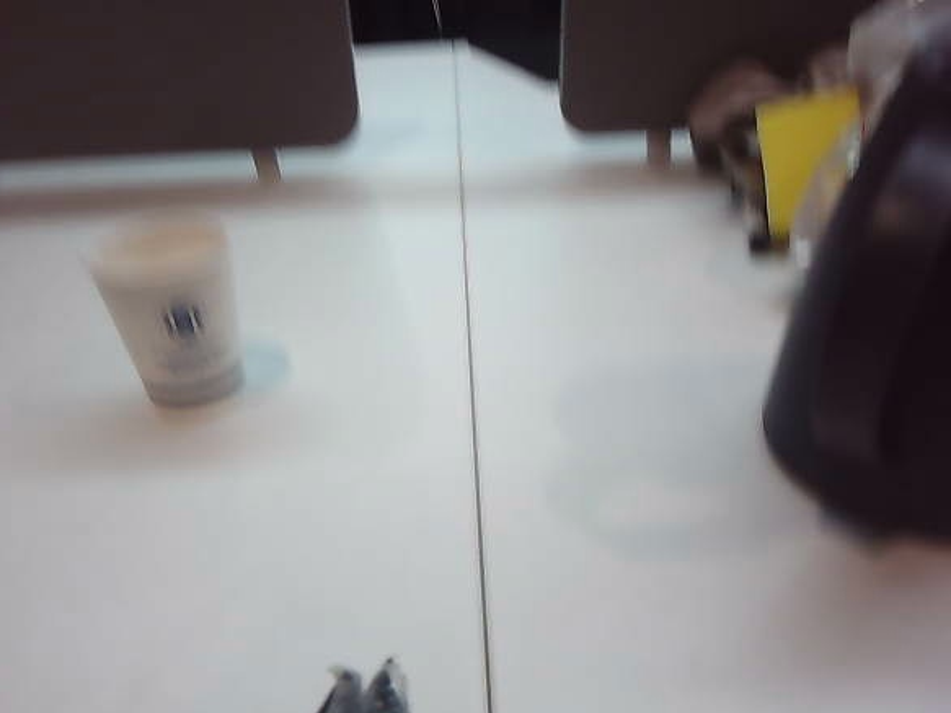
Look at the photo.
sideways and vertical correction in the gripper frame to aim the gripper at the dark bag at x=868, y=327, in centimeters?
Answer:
right: 15.8, down: 3.8
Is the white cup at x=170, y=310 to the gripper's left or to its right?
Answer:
left
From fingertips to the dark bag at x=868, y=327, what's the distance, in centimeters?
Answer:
24.1
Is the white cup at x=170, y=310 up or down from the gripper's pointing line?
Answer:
down
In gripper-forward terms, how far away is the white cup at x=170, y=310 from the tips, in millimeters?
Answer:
271
